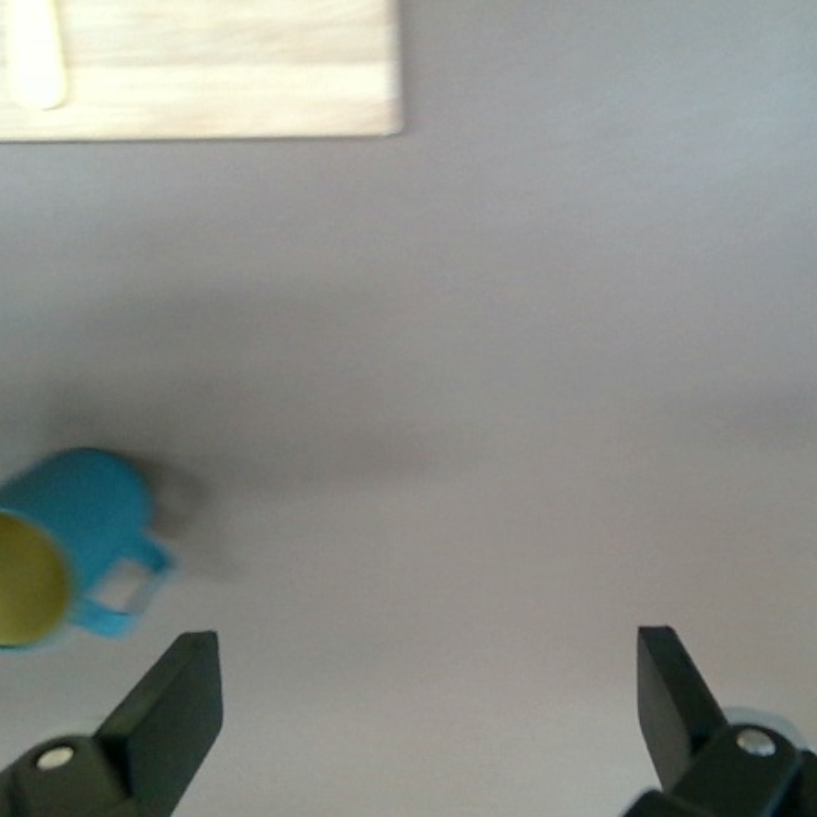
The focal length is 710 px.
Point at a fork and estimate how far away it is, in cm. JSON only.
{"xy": [33, 22], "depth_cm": 36.1}
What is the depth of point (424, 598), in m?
0.47
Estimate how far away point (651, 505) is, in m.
0.46
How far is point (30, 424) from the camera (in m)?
0.42
